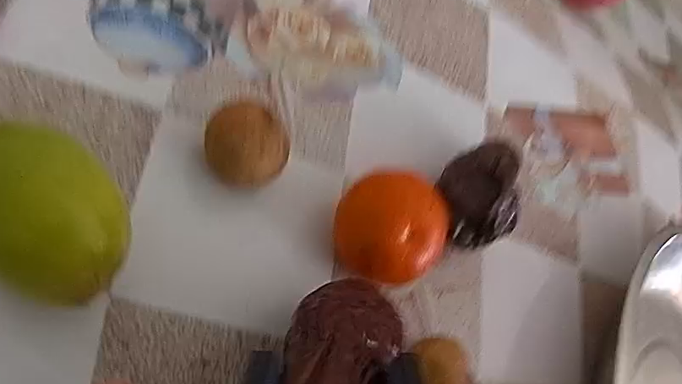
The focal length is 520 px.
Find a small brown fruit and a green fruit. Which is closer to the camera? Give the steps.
Small brown fruit: pixel (245, 139), depth ≈ 14.6 cm
Green fruit: pixel (44, 216), depth ≈ 10.1 cm
Depths: 10.1 < 14.6
Closer to the camera: green fruit
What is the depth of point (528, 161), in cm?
23.6
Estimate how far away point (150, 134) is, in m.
0.155
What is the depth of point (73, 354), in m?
0.125
